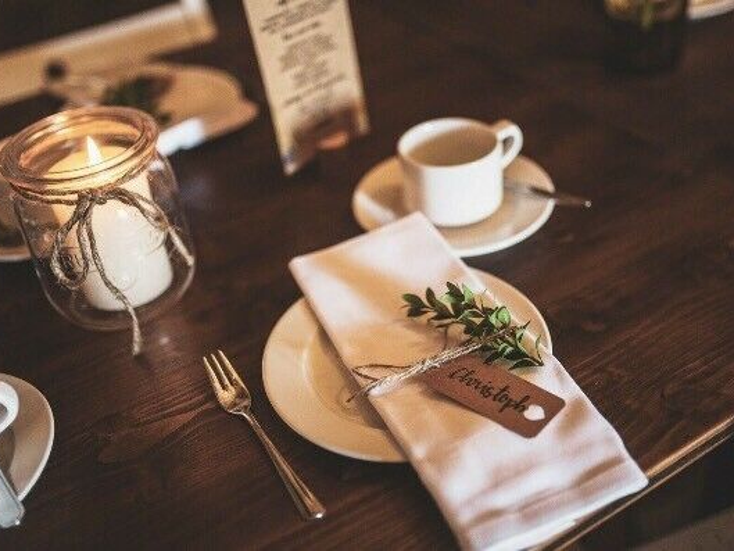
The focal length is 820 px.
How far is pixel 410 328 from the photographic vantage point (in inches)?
26.6

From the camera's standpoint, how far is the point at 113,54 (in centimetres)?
194

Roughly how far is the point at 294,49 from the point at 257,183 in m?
0.16

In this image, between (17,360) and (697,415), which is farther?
(17,360)

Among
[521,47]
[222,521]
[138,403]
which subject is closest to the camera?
[222,521]

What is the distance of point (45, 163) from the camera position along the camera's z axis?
0.76 m

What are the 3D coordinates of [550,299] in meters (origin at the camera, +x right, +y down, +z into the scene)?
(0.16, 0.02, 0.72)

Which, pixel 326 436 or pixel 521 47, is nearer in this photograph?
pixel 326 436

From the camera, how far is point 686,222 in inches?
31.0

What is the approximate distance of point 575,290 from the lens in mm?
728

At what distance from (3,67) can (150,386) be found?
5.02ft

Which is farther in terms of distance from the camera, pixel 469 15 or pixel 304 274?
pixel 469 15

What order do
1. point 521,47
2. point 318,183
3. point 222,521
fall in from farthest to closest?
1. point 521,47
2. point 318,183
3. point 222,521

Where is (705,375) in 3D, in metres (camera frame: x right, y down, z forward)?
(0.26, 0.08, 0.63)

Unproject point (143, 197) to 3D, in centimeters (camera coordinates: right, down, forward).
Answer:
(-19, -7, 70)

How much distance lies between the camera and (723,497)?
103 cm

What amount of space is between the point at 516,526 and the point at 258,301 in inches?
13.8

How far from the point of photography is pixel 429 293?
67cm

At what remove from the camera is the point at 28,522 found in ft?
1.97

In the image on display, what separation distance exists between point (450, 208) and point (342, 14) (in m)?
0.28

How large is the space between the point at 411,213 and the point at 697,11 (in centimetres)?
57

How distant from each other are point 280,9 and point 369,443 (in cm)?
51

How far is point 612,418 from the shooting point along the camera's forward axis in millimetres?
604
